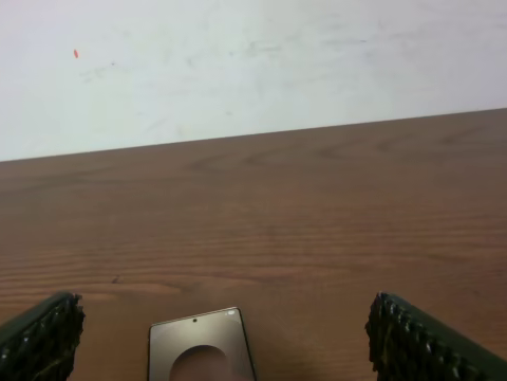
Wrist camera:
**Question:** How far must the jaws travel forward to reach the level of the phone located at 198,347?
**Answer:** 10.8 centimetres

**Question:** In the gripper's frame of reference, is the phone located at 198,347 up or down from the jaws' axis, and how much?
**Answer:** down: 14.6 centimetres

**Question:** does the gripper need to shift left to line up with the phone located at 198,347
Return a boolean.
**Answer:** true

